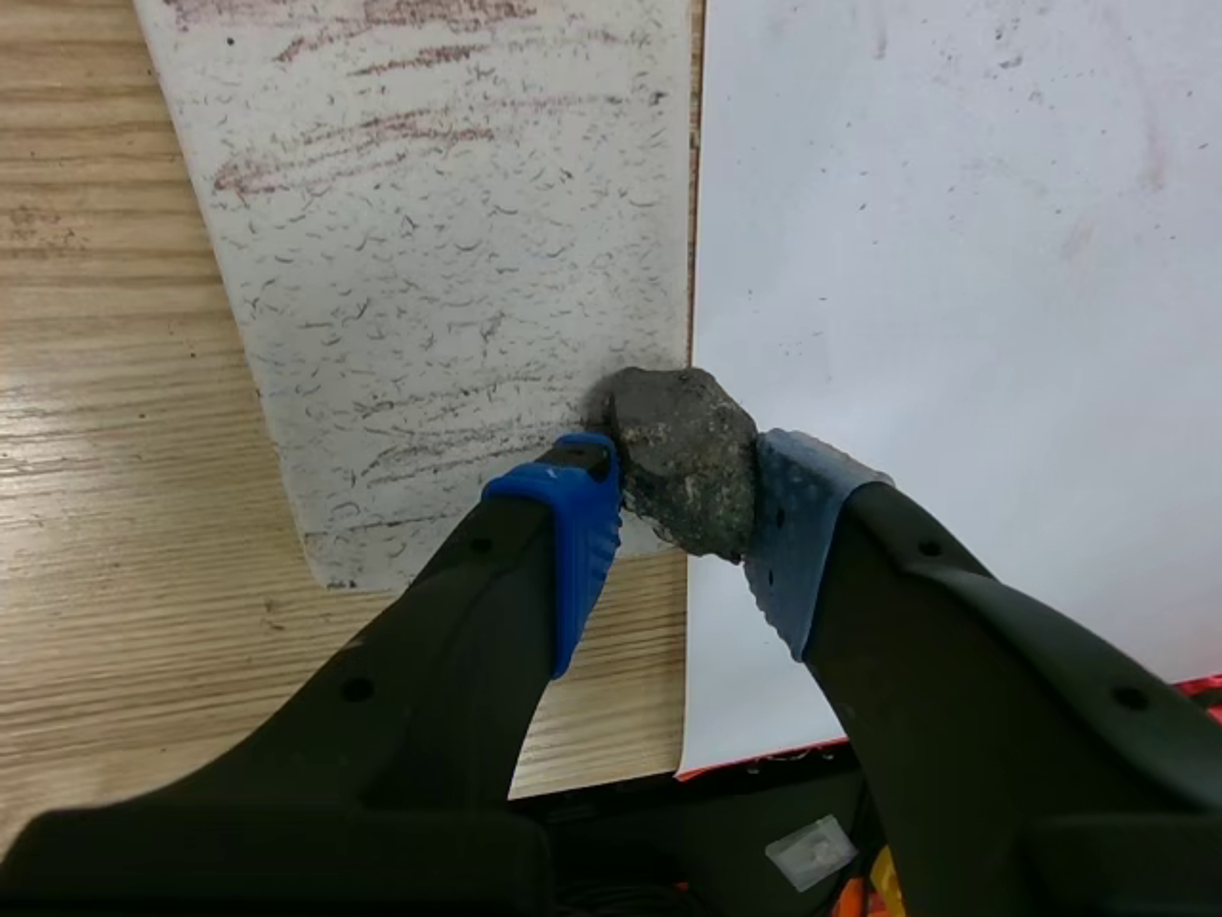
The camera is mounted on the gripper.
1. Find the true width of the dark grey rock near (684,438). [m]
Close to 0.022m.
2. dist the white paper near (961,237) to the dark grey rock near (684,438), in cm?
About 5.6cm.
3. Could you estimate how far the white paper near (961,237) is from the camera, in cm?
Roughly 12.1cm from the viewpoint.
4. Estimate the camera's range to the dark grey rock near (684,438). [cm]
Depth: 12.0cm.
